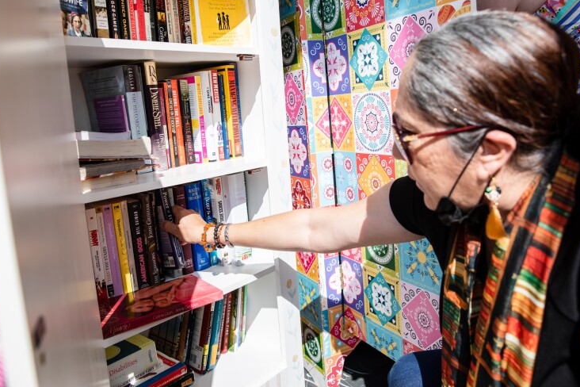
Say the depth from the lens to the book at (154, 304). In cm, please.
98.2 cm
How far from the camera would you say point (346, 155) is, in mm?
1434 mm
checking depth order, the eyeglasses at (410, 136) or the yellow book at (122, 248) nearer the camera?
The eyeglasses
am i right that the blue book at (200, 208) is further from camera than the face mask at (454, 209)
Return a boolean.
True
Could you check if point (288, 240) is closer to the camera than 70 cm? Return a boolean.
False
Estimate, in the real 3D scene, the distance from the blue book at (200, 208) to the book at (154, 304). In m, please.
0.235 m
